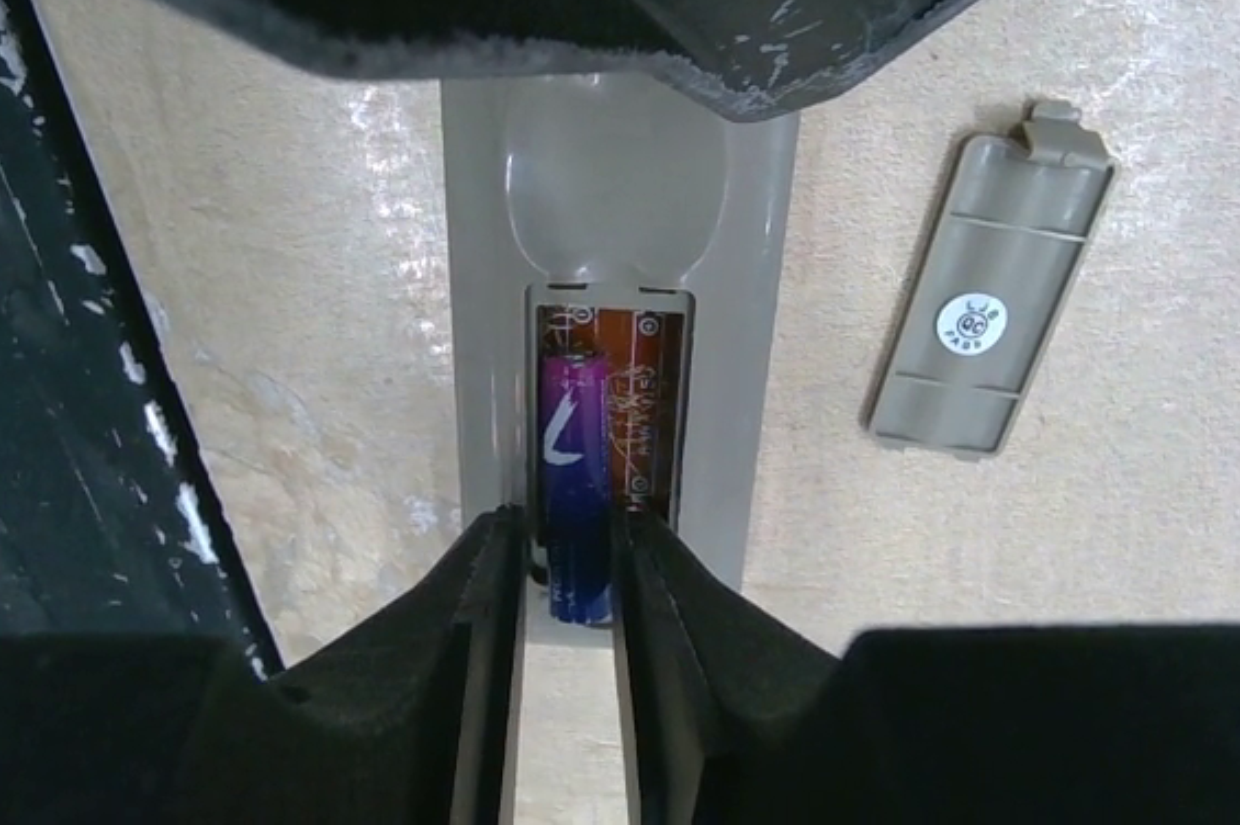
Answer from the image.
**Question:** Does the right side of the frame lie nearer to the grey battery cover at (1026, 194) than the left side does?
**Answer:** Yes

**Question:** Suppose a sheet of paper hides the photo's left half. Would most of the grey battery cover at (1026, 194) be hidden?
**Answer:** No

